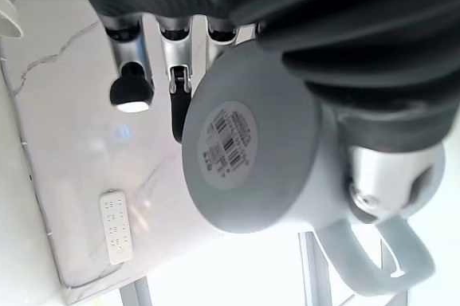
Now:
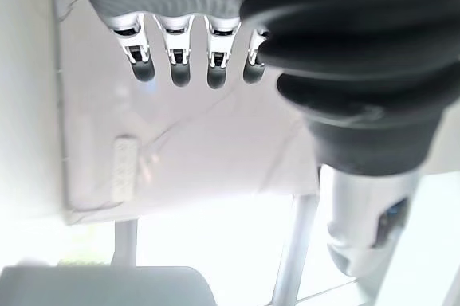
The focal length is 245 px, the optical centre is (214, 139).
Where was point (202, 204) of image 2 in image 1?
[208, 239]
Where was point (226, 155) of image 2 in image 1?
hidden
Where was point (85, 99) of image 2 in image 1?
[59, 163]
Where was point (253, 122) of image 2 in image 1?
hidden
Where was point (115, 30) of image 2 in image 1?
moved
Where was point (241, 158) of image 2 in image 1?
hidden
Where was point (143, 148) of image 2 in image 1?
[132, 198]
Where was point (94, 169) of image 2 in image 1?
[84, 235]
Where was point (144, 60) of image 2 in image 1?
moved
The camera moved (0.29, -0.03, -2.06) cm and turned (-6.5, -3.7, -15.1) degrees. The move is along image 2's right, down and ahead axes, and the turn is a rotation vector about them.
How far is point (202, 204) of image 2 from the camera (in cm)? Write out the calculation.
Match in image 1: (208, 239)
Lens distortion: small
With the camera's turn undone = (208, 239) rotated by (6.5, 3.7, 15.1) degrees = (202, 205)
Parallax in y = 205 − 204 = 1 px, too small to triangulate
Depth by eye ≈ 100.1 cm
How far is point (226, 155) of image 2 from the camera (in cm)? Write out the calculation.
Match in image 1: hidden, so can't triangulate
Depth by eye ≈ 98.0 cm
